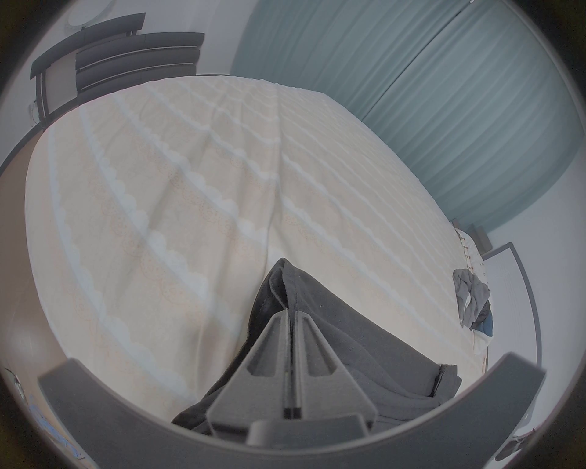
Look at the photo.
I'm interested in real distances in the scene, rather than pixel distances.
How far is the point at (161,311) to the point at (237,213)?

About 11.9 centimeters.

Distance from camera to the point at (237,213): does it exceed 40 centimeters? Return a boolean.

false

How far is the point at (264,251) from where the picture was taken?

Looks like 16.0 centimeters.

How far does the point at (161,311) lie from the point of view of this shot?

I'd say 9.6 centimeters.

